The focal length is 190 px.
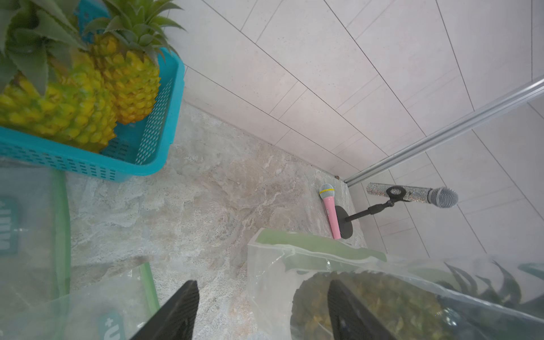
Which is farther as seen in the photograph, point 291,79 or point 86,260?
point 291,79

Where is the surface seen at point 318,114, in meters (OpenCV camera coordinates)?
(0.160, -0.178, 0.566)

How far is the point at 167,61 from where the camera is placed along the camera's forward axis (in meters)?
0.352

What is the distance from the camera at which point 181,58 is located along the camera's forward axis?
0.405 m

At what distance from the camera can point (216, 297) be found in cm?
32.2

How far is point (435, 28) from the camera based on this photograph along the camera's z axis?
38.8 centimetres

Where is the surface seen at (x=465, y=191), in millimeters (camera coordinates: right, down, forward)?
(648, 41, 609)

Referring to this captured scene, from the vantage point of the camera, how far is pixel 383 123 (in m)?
0.610

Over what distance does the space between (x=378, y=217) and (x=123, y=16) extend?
3.005 feet

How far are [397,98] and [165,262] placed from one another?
0.665 meters

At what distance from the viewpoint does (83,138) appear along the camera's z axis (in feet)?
0.743

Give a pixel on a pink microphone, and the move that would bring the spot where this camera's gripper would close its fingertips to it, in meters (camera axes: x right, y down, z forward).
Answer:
(331,211), offset (0.224, 0.054, 0.539)

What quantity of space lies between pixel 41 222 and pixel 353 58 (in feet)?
1.973

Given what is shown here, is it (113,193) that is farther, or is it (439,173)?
(439,173)

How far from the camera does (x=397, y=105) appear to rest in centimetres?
55.2

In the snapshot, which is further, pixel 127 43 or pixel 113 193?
pixel 113 193

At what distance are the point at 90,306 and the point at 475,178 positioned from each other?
958 mm

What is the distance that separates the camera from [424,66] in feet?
1.487
